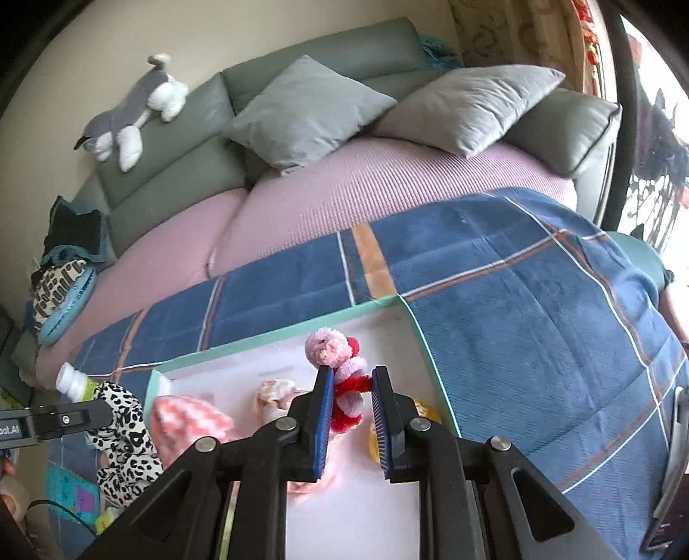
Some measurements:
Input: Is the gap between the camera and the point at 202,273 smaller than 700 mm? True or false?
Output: True
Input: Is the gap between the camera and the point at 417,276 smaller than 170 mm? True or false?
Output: False
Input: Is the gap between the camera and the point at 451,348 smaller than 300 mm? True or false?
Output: True
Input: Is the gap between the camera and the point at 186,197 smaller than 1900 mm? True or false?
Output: True
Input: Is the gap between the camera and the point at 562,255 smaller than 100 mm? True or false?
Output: False
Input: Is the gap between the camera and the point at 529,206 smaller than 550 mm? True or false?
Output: True
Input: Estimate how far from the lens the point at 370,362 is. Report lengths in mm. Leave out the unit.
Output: 214
